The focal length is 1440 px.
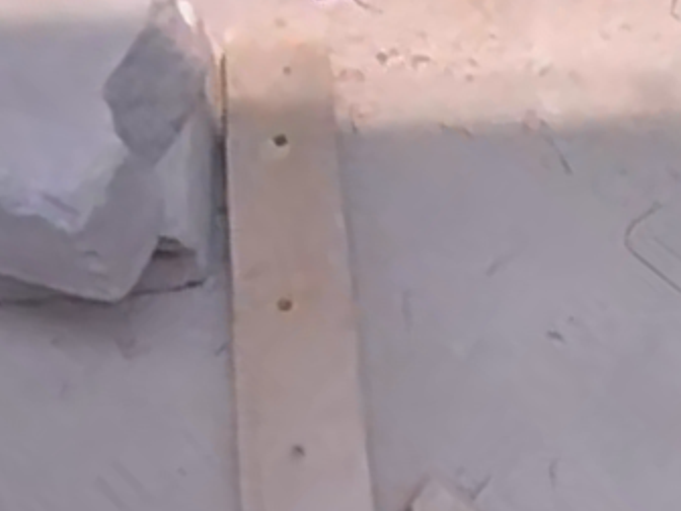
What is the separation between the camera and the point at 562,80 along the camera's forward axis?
0.789 m

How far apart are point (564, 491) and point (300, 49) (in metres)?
0.276

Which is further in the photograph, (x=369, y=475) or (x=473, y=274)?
(x=473, y=274)

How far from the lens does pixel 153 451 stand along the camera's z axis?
2.273 ft

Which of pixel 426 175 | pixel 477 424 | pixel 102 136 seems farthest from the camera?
pixel 426 175

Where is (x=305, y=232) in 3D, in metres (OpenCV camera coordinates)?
(-0.017, -0.011, 0.704)

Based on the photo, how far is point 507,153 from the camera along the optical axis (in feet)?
2.492

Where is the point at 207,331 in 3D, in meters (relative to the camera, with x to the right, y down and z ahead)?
(-0.063, 0.036, 0.710)

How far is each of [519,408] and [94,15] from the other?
0.264 meters

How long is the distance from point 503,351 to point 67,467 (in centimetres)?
21.3

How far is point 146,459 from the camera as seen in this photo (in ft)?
2.271

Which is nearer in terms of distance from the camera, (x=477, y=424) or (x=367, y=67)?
(x=477, y=424)

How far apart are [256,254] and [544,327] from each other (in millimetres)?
145

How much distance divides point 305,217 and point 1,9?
169mm

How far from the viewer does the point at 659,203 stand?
0.734 m

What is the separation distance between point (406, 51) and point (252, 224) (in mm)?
158

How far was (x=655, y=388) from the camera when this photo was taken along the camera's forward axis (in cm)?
68.7

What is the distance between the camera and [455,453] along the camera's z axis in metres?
0.667

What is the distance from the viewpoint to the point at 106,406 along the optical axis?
714mm

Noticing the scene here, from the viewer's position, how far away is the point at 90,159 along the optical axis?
59.9 cm

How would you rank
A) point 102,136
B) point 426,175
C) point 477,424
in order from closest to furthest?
point 102,136, point 477,424, point 426,175

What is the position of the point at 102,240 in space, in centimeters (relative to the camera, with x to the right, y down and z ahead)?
(-9.8, -0.7, 61.1)

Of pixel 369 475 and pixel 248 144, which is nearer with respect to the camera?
pixel 369 475
